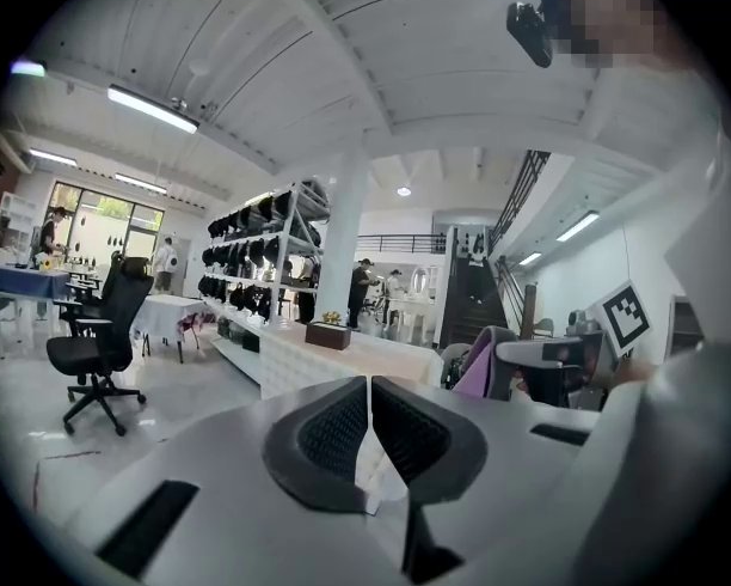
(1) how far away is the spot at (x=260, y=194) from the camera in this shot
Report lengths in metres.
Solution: The depth is 2.63 metres.
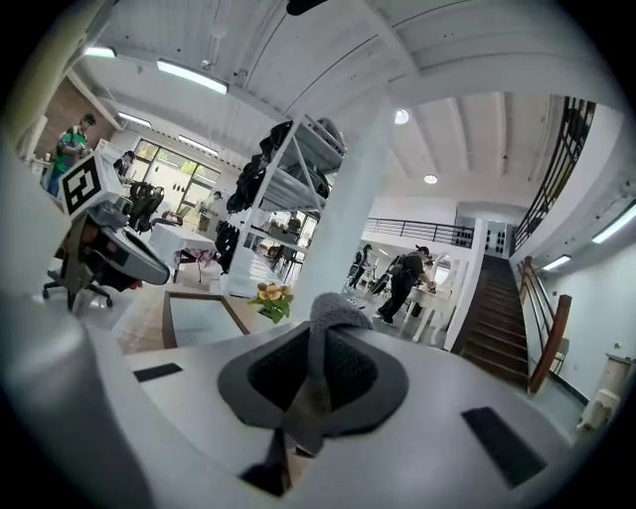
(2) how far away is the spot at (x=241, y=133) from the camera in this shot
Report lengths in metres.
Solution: The depth is 2.60 metres.
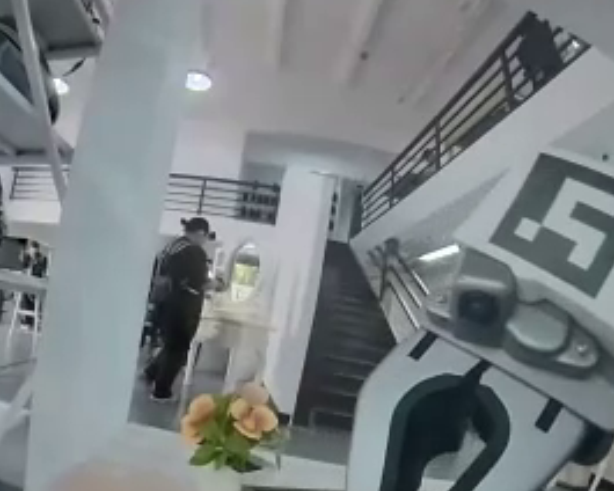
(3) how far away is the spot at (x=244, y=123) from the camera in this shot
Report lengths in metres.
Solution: The depth is 6.00 metres.
